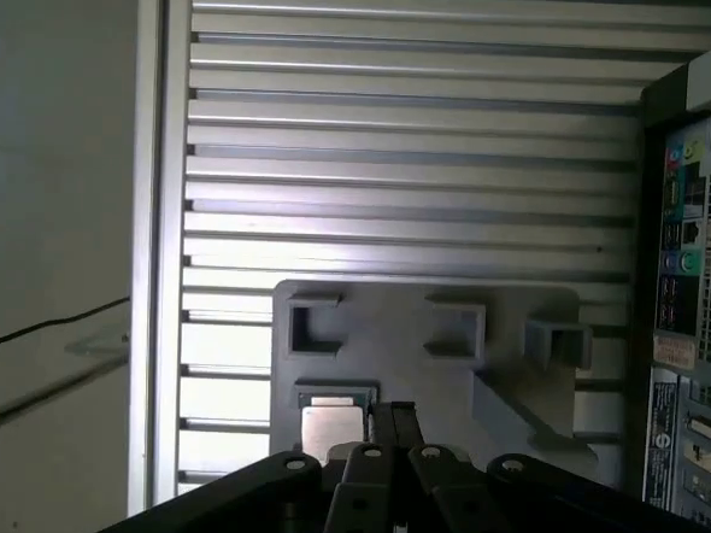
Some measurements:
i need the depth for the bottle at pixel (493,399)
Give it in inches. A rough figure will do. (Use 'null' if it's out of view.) null
Tell me the distance from the viewpoint to the cpu at pixel (332,426). Give it in inches. A rough figure will do. (Use 'null' if it's out of view.) 13 inches
